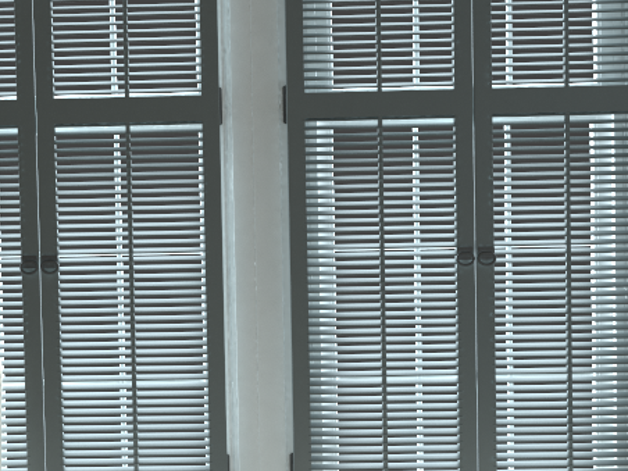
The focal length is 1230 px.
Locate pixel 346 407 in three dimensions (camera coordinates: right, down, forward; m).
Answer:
(0.07, 0.40, 2.95)

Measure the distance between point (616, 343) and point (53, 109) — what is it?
1.42 meters

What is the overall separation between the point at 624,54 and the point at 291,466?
1.24m

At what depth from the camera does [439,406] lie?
2.97 meters

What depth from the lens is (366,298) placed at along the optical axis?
9.61 ft

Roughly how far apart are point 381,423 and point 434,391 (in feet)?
0.48

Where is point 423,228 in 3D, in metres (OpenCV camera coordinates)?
(0.25, -0.02, 2.92)

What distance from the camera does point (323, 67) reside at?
2.94 m

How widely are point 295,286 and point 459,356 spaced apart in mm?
415

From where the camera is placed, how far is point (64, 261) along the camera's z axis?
286 centimetres

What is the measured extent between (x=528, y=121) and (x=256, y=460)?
1.03 m

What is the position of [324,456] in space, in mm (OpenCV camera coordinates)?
(21, 522, 2964)

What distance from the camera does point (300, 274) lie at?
2906 mm

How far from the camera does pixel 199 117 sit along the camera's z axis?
2.86 metres

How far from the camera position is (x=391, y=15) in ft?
9.43

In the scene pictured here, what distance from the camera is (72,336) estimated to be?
9.45ft

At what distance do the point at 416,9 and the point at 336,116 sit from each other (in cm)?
33

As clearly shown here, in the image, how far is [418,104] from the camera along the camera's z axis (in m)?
2.89
